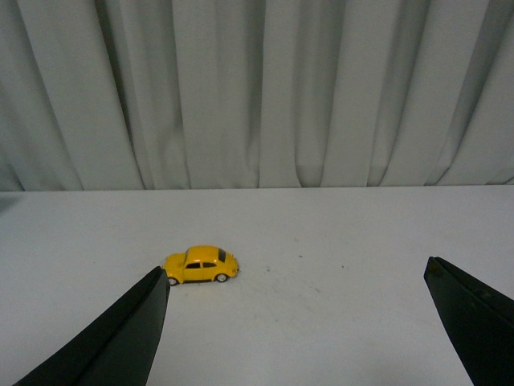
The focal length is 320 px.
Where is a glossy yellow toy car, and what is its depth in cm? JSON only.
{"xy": [204, 263], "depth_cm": 39.6}
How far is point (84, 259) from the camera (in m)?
0.47
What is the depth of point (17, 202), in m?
0.63
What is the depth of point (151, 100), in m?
0.56
